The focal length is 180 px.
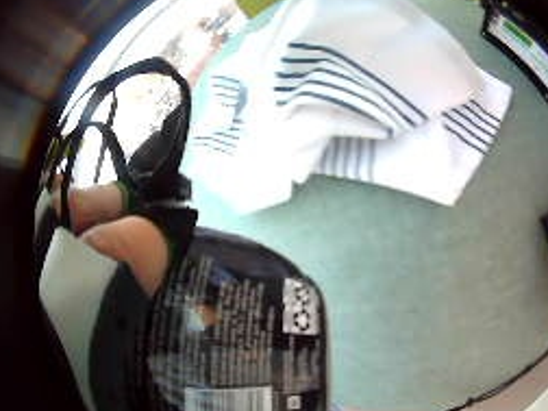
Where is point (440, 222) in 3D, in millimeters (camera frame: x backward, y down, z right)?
(-101, 10, 134)

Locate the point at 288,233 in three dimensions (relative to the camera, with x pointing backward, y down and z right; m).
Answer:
(-0.189, 0.030, 0.015)

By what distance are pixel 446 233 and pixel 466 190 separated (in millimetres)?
43

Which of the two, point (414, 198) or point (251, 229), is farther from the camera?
point (251, 229)

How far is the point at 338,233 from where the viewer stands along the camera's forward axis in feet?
0.514

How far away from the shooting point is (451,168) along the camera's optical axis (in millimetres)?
87

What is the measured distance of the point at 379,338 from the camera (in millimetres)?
124

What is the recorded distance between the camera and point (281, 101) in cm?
11.5

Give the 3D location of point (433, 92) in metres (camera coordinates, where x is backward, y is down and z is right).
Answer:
(-0.086, -0.103, 0.121)

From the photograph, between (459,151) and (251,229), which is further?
(251,229)

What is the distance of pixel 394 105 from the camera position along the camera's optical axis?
106 millimetres

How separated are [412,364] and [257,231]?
24.4 centimetres

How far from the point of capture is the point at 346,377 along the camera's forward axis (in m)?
0.139

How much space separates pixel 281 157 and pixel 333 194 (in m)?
0.064

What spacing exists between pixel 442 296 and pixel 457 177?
0.107 meters

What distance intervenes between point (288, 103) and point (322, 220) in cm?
10.9

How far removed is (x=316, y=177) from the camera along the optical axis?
0.172m

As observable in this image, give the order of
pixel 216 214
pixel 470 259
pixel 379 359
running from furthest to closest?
pixel 216 214
pixel 379 359
pixel 470 259

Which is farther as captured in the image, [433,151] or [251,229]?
[251,229]

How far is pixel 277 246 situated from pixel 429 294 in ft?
0.544

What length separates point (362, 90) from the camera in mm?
95

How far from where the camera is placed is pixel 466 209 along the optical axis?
0.085m

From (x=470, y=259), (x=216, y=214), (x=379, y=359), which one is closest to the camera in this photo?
(x=470, y=259)
